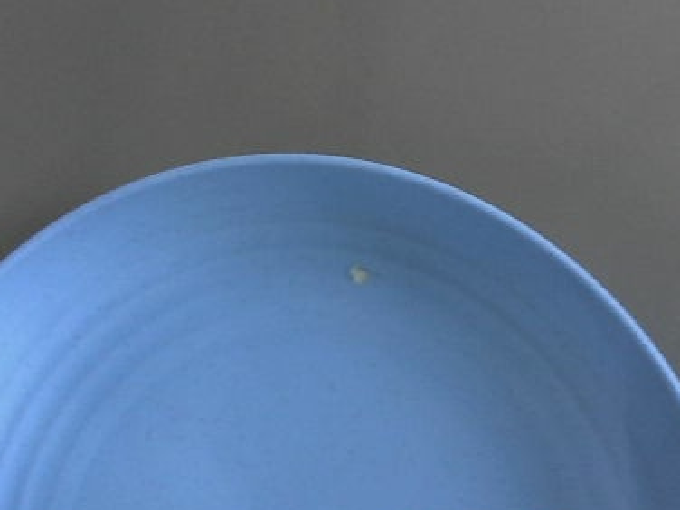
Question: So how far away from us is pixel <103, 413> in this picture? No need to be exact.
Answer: about 25 cm

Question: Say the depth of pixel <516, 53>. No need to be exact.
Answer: about 24 cm

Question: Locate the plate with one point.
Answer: <188, 398>

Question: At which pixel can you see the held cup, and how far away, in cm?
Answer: can't see any held cup

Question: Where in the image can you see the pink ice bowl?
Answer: not in view

